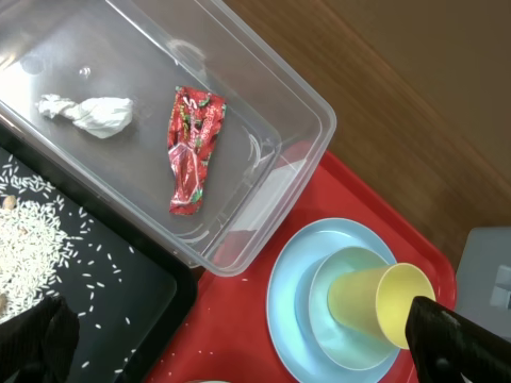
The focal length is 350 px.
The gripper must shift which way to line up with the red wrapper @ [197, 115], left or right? Left
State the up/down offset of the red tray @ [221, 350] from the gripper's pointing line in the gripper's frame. Down: 21.2 centimeters
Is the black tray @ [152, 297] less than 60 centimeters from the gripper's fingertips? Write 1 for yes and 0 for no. 1
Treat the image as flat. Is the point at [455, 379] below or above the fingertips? Below
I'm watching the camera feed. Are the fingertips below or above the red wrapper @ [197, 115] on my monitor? Below
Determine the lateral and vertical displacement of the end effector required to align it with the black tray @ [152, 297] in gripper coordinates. Left: 8.3 centimeters, down: 15.5 centimeters
